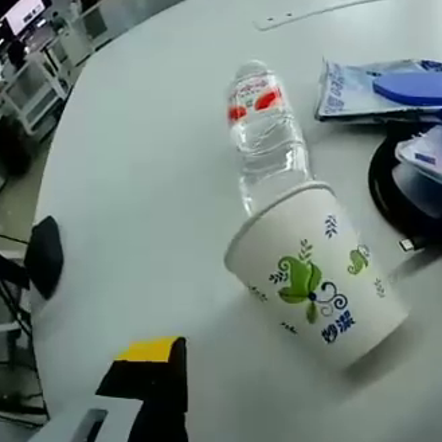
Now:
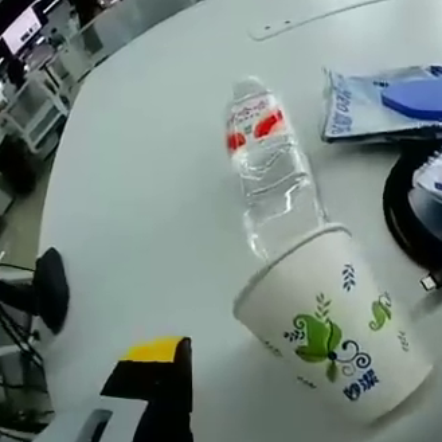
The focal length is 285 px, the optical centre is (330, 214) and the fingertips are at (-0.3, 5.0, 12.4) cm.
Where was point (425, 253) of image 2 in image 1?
[405, 221]
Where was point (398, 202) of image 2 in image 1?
[382, 175]
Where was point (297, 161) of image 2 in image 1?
[292, 131]
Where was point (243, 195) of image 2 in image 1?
[240, 165]
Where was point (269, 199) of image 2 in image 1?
[264, 167]
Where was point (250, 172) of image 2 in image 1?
[248, 140]
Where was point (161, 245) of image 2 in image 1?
[159, 211]
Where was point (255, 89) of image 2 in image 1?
[258, 70]
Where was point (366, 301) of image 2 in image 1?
[345, 248]
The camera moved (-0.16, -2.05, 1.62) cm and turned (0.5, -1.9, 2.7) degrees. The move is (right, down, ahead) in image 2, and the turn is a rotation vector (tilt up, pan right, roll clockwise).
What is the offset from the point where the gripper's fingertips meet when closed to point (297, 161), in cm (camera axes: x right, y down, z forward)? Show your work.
In image 1: (292, 131)
Lens distortion: too large to triangulate
Estimated depth: about 16.6 cm
Right of the camera = (x - centre x) * depth / focal length = (297 - 330) * 16.6 / 285 = -1.9 cm
Down from the camera = (y - centre y) * depth / focal length = (161 - 214) * 16.6 / 285 = -3.1 cm
From the fingertips = (right, down, depth) - fingertips = (-1.9, -3.1, 16.6) - (-0.3, 5.0, 12.4) = (-1.6, -8.1, 4.2) cm
Between the fingers? no
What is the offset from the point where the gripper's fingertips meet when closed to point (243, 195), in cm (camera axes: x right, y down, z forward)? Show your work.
In image 1: (240, 165)
Lens distortion: too large to triangulate
Estimated depth: about 16.8 cm
Right of the camera: about -5.3 cm
Down from the camera: about -1.2 cm
From the fingertips = (right, down, depth) - fingertips = (-5.3, -1.2, 16.8) - (-0.3, 5.0, 12.4) = (-5.0, -6.2, 4.4) cm
Between the fingers? no
